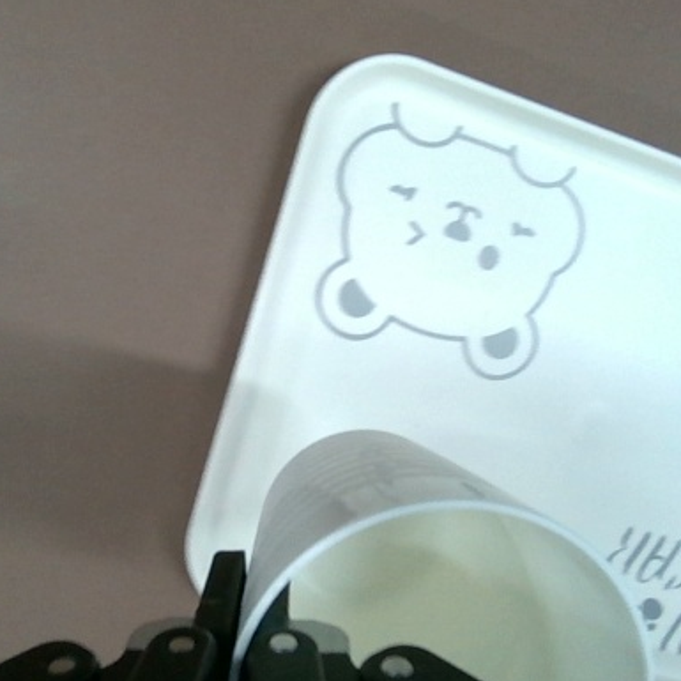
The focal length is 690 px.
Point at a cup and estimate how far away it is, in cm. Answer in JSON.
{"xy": [398, 549], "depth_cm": 21.0}
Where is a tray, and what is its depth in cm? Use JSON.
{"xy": [602, 322], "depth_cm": 28.1}
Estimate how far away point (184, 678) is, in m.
0.110
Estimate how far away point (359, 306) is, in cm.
26.4
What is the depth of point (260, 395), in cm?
26.2
